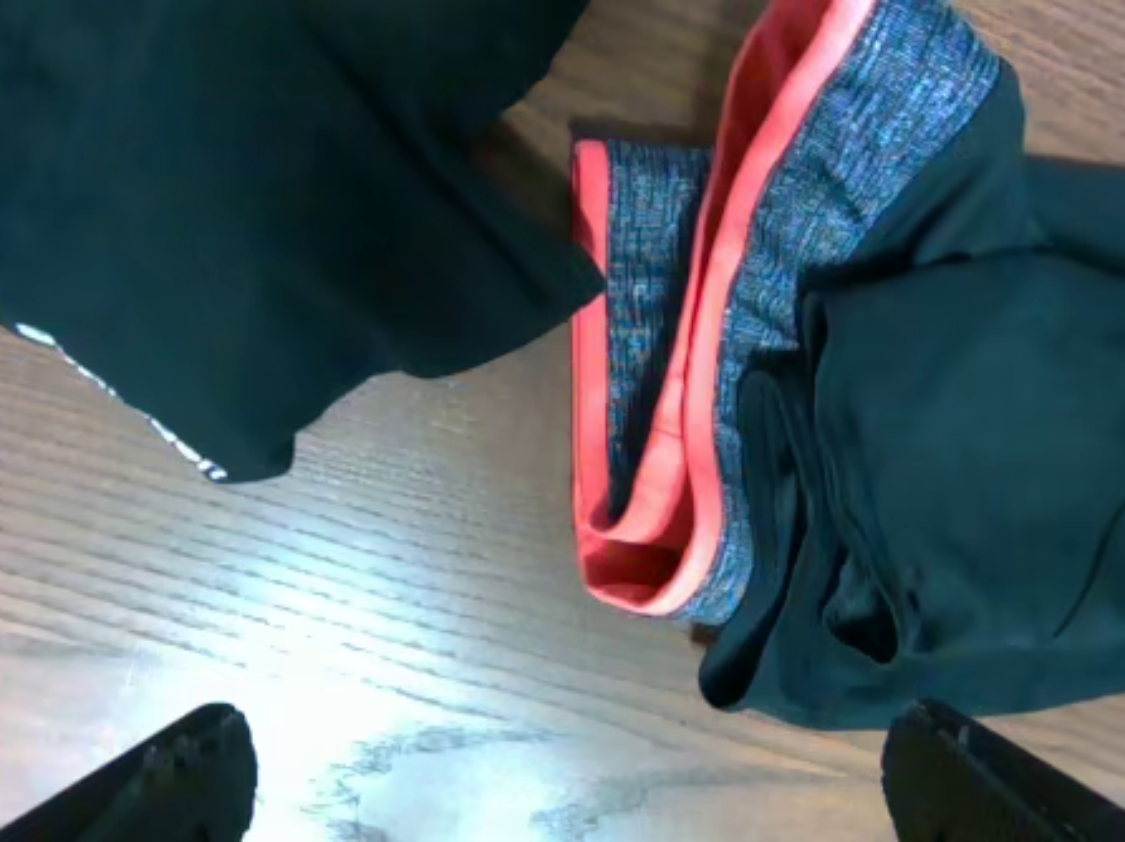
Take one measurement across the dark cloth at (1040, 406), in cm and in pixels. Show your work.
Real size ≈ 20.5 cm
Endpoints: (1037, 706), (1043, 159)
Apparent size = √((1043 - 1037)² + (706 - 159)²) = 547 px
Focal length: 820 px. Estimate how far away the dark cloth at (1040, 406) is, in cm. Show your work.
Depth = focal length · real size / apparent size = 820 · 20.5 / 547 = 30.7 cm
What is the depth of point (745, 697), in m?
0.286
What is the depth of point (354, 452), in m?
0.265
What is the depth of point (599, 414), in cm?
25.3
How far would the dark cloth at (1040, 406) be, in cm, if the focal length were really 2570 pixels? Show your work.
Depth = focal length · real size / apparent size = 2570 · 20.5 / 547 = 96.3 cm
